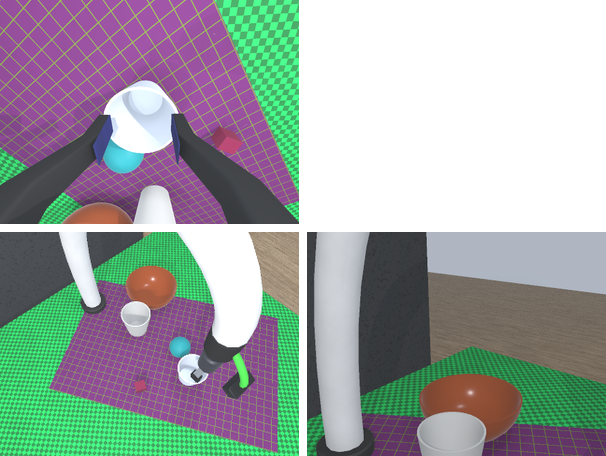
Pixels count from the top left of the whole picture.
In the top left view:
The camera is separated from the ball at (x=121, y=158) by 215 millimeters.
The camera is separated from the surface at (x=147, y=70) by 222 millimeters.
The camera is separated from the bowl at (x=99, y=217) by 289 millimeters.
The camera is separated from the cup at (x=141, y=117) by 241 millimeters.
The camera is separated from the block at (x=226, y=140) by 232 millimeters.
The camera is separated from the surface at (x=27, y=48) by 216 millimeters.
